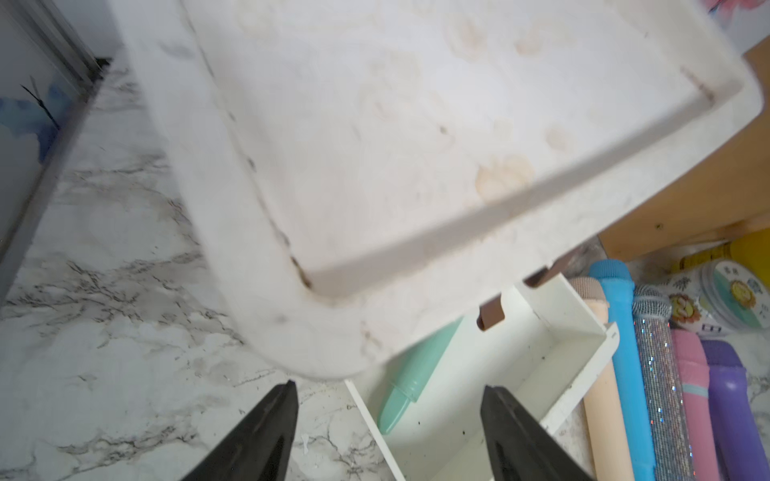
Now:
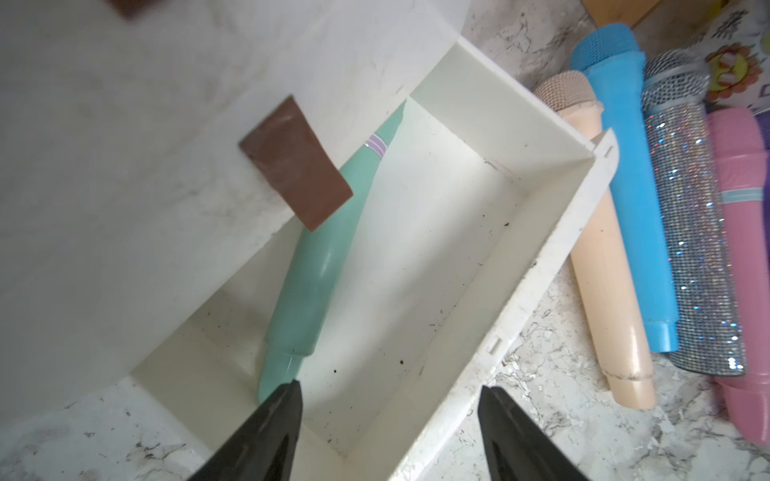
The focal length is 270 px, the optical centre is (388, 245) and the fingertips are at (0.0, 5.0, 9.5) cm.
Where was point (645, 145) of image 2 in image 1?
[634, 335]
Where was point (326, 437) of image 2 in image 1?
[404, 472]
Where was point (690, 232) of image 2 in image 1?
[662, 404]
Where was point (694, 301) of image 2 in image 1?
[665, 455]
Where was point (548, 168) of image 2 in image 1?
[575, 331]
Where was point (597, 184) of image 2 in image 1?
[606, 353]
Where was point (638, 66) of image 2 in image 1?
[630, 288]
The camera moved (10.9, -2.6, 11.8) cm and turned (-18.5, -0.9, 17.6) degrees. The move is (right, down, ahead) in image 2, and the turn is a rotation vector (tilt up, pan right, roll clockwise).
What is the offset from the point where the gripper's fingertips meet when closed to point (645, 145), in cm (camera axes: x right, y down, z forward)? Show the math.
Same point in image 1: (634, 335)
Lens distortion: small, but non-square pixels can throw off triangulation
Depth by eye ~ 18.9 cm
Right of the camera ~ 18.1 cm
Down from the camera ~ -6.6 cm
Offset = (right, down, depth) - fingertips = (18.1, -6.6, 18.9) - (0.0, 5.0, 9.5) = (18.1, -11.6, 9.4) cm
If I closed now, would that point be between the fingertips? no
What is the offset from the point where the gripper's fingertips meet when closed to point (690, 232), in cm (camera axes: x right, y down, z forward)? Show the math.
Same point in image 1: (662, 404)
Lens distortion: small
With the camera's turn undone = (662, 404) rotated by (18.5, 0.9, -17.6) degrees = (669, 224)
Disparity in x = 669 - 690 = -21 px
Pixels from centre = 669 - 388 = 281 px
Depth = (focal length * move right - pixels from centre * move ahead) / disparity = (270 * 10.9 - 281 * 11.8) / (-21) = (2943 - 3315.8) / (-21) = -372.8 / (-21) = 17.8 cm
Right of the camera ~ 20.1 cm
Down from the camera ~ -0.8 cm
Offset = (right, down, depth) - fingertips = (20.1, -0.8, 17.8) - (0.0, 5.0, 9.5) = (20.1, -5.8, 8.3) cm
If I closed now, would that point be between the fingertips? no
